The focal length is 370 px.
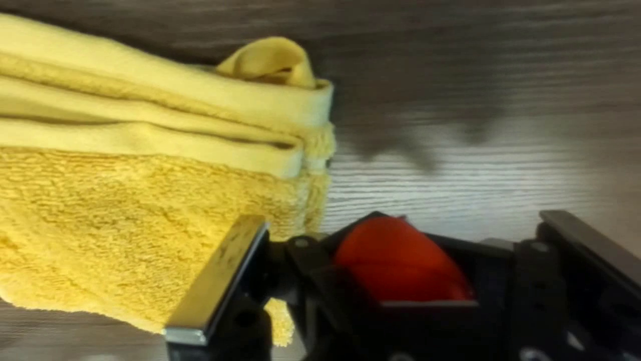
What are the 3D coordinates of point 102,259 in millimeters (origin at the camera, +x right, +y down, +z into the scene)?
(-101, 37, 172)

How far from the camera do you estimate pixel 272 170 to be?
5.33 inches

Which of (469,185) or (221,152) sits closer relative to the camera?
(221,152)

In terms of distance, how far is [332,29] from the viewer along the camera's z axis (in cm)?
12.1

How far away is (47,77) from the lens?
0.425 ft

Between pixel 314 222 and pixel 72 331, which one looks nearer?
pixel 314 222

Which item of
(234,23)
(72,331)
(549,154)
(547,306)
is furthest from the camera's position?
(72,331)

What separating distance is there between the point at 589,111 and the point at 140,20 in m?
0.162

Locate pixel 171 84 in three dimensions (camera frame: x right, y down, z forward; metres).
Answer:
(-0.050, -0.033, 0.125)

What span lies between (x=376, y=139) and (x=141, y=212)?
10.4 centimetres

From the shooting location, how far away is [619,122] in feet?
0.447

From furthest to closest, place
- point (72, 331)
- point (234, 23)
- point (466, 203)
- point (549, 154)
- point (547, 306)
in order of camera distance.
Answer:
point (72, 331) → point (466, 203) → point (549, 154) → point (234, 23) → point (547, 306)

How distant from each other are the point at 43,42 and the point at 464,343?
0.500ft

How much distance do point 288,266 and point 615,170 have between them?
139mm

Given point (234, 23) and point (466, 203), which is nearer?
point (234, 23)

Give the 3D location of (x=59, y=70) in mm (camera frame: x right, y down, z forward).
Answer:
(-90, -38, 128)

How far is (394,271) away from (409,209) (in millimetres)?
71

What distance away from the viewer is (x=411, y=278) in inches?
4.11

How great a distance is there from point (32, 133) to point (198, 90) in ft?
0.225

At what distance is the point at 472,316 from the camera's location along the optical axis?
0.088 m

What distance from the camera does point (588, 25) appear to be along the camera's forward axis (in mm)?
115

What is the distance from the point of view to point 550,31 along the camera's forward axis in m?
0.117

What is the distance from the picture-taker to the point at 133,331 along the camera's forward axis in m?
0.274
